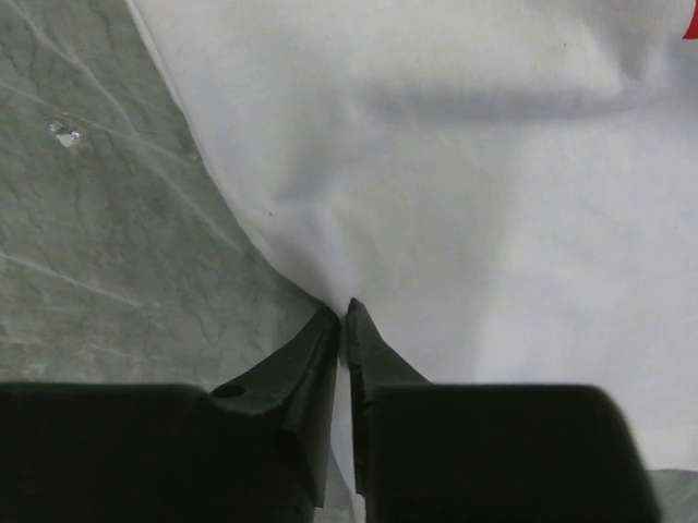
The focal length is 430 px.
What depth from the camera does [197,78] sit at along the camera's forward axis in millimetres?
108

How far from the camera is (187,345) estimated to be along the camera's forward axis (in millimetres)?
152

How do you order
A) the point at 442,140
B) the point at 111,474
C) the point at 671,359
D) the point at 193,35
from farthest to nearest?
the point at 671,359 > the point at 442,140 > the point at 193,35 > the point at 111,474

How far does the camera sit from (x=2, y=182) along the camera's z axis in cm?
11.7

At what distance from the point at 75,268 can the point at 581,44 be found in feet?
0.53

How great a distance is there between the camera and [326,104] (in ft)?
0.38

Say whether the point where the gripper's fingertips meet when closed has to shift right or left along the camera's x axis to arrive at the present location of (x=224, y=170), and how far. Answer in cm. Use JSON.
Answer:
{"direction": "left", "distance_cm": 3.3}

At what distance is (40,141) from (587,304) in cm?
18.3

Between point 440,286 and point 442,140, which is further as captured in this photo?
point 440,286

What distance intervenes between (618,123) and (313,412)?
124 millimetres

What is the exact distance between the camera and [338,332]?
11.2 centimetres

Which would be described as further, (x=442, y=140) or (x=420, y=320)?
(x=420, y=320)

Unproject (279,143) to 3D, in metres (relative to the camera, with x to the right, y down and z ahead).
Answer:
(-0.022, -0.032, 0.120)

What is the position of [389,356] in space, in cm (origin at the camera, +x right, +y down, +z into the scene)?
(0.7, 2.2, 9.5)

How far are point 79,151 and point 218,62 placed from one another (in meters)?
0.05

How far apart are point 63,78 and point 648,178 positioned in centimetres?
17.0

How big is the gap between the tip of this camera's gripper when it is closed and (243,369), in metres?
0.05

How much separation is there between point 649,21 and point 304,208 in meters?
0.10

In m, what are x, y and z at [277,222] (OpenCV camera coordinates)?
(-0.024, -0.011, 0.130)

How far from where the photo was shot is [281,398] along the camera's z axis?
0.07 metres

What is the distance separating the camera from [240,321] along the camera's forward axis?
5.88 inches

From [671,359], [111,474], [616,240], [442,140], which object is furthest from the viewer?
[671,359]

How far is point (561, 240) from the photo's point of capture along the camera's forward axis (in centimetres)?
14.4

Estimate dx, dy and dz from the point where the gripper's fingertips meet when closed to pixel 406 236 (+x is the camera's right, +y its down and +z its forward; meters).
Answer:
(0.021, -0.026, -0.010)

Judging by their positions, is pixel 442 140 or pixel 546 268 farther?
pixel 546 268

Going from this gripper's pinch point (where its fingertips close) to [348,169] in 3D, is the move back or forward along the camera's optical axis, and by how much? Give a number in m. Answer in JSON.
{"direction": "back", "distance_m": 0.022}

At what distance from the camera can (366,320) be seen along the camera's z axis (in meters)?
0.12
